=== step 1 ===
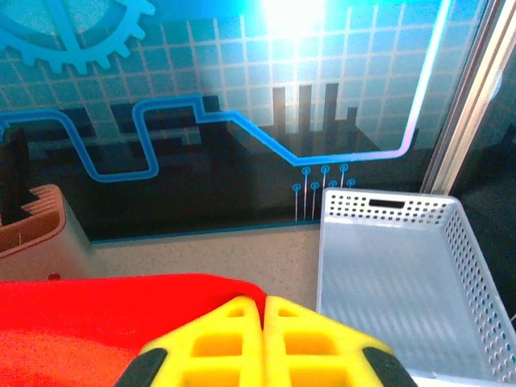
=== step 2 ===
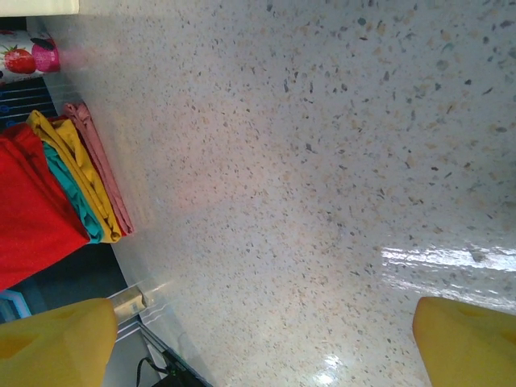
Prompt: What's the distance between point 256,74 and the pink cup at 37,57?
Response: 0.496 metres

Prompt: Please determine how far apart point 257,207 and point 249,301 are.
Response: 0.099 metres

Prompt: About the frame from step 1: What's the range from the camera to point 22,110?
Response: 0.498 metres

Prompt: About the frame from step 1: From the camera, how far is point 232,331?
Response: 0.071 metres

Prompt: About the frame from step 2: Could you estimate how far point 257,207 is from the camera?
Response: 0.210 metres

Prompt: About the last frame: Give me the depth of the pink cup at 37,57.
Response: 0.489 metres

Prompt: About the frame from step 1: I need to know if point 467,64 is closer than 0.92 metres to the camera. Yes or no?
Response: yes

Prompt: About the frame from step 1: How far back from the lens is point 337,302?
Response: 0.529 metres

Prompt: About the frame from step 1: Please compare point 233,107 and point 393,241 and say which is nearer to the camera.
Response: point 233,107

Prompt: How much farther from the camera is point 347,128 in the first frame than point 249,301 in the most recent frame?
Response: 0.288 metres

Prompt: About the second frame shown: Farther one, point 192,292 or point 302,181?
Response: point 192,292

